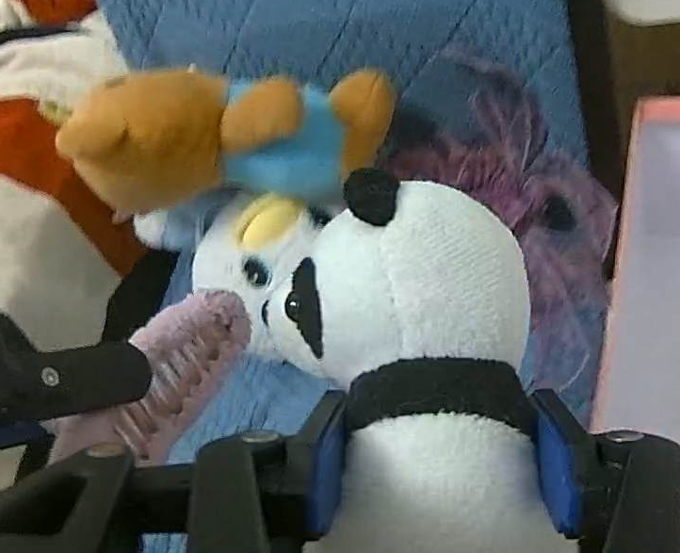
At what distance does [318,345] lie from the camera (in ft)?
0.451

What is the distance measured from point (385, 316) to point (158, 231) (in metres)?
0.381

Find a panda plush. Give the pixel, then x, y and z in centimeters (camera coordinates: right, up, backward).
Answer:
(424,299), at (1.6, -0.4, -12.9)

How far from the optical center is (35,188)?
530 mm

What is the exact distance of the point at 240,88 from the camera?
1.293 ft

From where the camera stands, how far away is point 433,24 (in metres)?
0.395

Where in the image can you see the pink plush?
[187, 355]

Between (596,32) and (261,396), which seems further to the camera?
(261,396)

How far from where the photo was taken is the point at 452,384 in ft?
0.389

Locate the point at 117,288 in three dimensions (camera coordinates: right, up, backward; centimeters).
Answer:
(-19.4, -1.1, -58.5)

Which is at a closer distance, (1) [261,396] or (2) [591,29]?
(2) [591,29]

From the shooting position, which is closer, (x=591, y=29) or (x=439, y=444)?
(x=439, y=444)

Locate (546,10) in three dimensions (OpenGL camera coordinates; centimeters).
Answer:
(11.0, 14.7, -35.2)

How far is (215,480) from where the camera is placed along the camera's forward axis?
8.7 cm

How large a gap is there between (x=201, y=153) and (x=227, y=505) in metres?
0.339

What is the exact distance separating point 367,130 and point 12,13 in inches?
17.86

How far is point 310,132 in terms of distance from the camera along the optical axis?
39.7cm

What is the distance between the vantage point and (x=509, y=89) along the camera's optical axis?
40.0 centimetres

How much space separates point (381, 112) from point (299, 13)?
93mm
